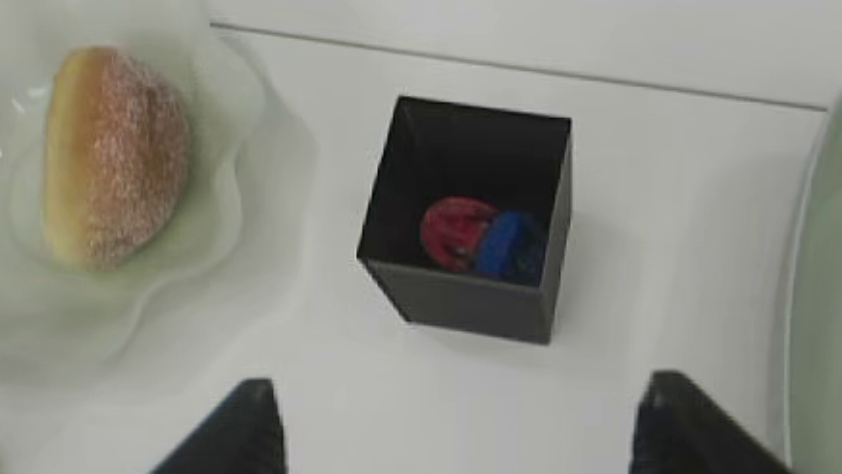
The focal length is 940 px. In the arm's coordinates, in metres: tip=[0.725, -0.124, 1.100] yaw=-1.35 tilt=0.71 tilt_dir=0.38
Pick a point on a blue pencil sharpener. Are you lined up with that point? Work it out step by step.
Blue pencil sharpener: pixel (486, 243)
Where the gripper would land if it went straight down: (536, 449)
Gap right in the image ≈ -0.018 m
Gap up in the image ≈ 0.088 m
Image right, in the arm's axes = (cos(yaw), sin(yaw)) = (cos(-1.35), sin(-1.35)) = (0.219, -0.976)
Image up, in the arm's axes = (-sin(yaw), cos(yaw)) = (0.976, 0.219)
Move = gap right × image right + gap up × image up = -0.018 × (0.219, -0.976) + 0.088 × (0.976, 0.219) = (0.082, 0.037) m
Goal = tip + move = (0.725, -0.124) + (0.082, 0.037) = (0.807, -0.087) m
Distance to move = √(0.082² + 0.037²) = 0.090 m
Lined up (within 0.02 m)? 0.090 ≥ 0.02, so no
